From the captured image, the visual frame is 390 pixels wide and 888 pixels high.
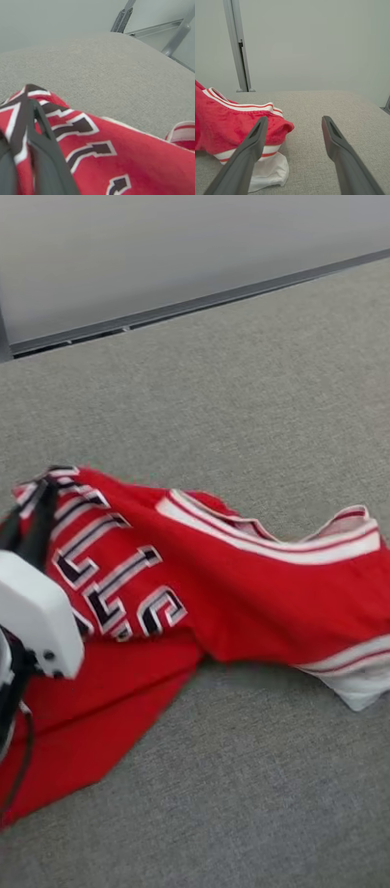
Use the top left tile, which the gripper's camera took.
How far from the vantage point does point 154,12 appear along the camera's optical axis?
1401mm

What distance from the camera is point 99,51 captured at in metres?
0.486

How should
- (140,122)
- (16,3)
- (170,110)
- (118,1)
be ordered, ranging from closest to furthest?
(140,122)
(170,110)
(16,3)
(118,1)

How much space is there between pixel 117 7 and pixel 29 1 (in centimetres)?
54.6

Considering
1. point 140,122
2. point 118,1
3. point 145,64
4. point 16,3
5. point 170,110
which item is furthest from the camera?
point 118,1

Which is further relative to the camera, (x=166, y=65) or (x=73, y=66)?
(x=166, y=65)

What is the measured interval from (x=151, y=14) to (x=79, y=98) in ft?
4.034

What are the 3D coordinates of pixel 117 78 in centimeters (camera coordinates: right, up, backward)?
(3.3, 3.4, -41.7)

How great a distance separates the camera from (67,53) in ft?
1.407

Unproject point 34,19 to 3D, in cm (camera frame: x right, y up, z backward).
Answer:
(-20.8, 27.0, -73.4)

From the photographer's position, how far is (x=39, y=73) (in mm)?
339

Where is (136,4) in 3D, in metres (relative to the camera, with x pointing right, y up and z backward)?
(0.195, 0.474, -1.200)

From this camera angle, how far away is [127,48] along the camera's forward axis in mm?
553

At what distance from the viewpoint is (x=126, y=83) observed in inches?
16.35

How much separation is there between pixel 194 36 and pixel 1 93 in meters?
1.153

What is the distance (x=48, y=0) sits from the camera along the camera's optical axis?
719 mm

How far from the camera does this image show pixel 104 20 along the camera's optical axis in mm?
1103

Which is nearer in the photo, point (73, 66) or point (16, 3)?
point (73, 66)

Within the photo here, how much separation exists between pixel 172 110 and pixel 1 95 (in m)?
0.272

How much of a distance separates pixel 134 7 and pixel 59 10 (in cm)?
53.6

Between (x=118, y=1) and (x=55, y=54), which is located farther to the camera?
(x=118, y=1)

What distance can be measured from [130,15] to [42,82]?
1005mm

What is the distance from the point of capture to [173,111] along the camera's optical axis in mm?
403
